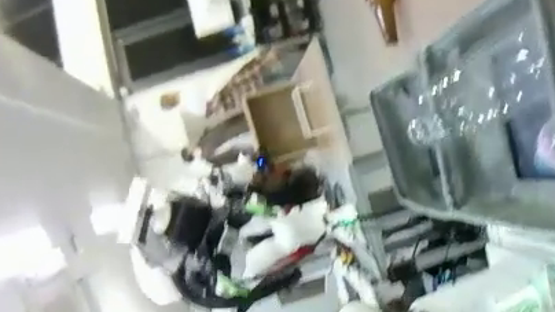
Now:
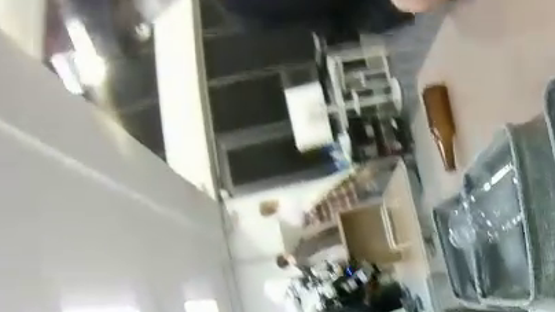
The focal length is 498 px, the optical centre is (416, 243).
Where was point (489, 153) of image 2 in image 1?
[470, 20]
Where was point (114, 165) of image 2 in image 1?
[3, 79]
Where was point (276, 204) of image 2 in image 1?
[178, 95]
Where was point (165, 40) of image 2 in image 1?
out of view
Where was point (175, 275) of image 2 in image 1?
[78, 187]
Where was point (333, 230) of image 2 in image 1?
[239, 117]
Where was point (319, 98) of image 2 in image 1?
out of view
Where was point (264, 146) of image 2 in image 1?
[163, 36]
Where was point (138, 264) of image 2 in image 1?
[37, 182]
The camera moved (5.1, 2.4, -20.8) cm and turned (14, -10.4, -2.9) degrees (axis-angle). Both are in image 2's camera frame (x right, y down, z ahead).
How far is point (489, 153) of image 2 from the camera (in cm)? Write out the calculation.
In image 1: (470, 20)
Lens distortion: too large to triangulate
Estimated depth: about 69.6 cm
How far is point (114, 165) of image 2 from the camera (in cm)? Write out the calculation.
In image 1: (3, 79)
Lens distortion: too large to triangulate
Estimated depth: about 307.7 cm
